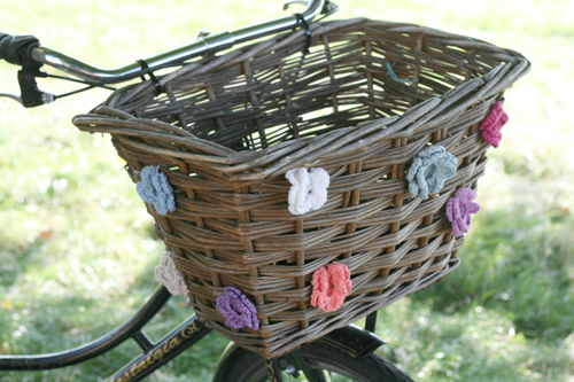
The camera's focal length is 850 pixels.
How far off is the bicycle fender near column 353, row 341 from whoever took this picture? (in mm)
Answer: 912 millimetres
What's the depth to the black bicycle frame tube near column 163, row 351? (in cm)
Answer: 103.6 centimetres
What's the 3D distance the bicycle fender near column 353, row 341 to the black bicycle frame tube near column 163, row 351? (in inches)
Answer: 10.0 inches
